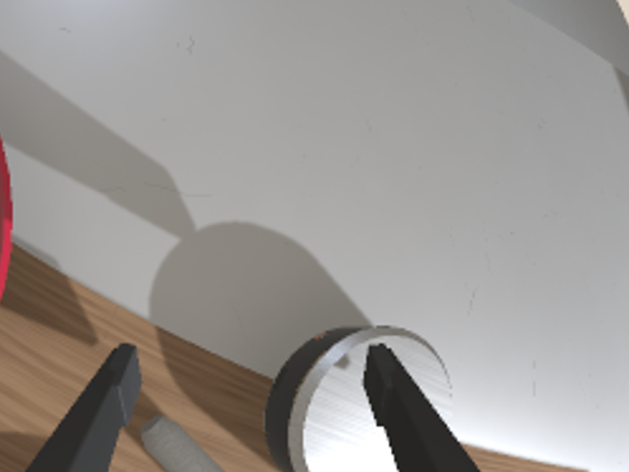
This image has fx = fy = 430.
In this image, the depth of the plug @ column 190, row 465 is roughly 149 mm.
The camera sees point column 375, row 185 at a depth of 235 mm.
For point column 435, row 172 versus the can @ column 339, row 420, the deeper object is point column 435, row 172.
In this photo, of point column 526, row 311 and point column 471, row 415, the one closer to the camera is point column 471, row 415.
